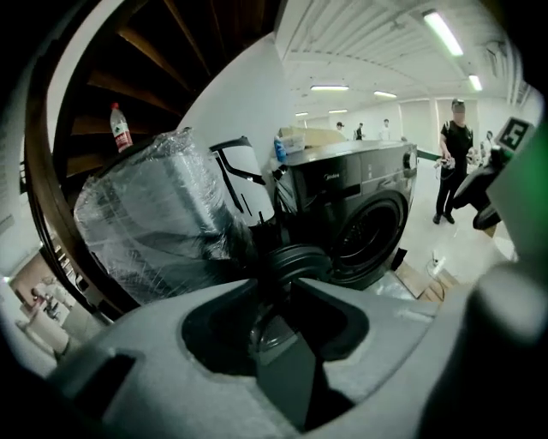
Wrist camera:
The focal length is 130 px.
point [233, 104]/point [395, 239] closer to camera: point [395, 239]
depth at point [213, 241] (cm): 44
z offset point [285, 112] from point [227, 108] (cm): 19
further back: point [313, 134] or point [232, 246]: point [313, 134]
point [313, 134] to point [285, 112] dist (cm): 68
